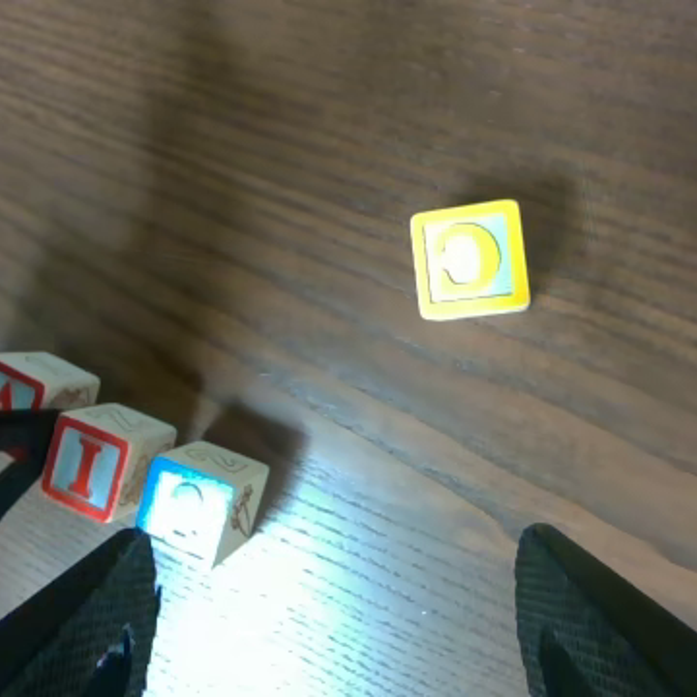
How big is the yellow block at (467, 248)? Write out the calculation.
Physical size ≈ 3.0 cm
Edge pixels: (463, 206), (476, 316)
Apparent size = sqrt((476 - 463)^2 + (316 - 206)^2) = 111 px
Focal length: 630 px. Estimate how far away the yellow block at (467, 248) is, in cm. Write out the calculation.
Distance = focal length * physical size / apparent size = 630 * 3.0 / 111 = 17.0 cm
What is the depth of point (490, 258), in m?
0.170
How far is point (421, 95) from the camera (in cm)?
20.5
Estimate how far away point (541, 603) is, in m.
0.085
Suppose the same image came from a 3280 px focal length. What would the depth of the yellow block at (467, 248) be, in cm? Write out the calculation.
Distance = focal length * physical size / apparent size = 3280 * 3.0 / 111 = 88.6 cm
